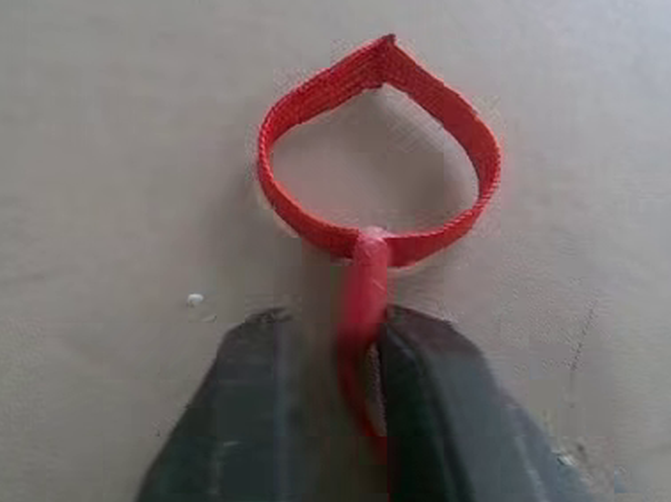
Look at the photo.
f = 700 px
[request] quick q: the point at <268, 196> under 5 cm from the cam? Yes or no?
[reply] No.
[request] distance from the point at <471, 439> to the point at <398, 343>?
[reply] Roughly 2.0 cm in a straight line.
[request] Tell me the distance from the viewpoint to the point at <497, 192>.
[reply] 12.4 cm or so.
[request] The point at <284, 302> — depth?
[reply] Depth: 10.9 cm.
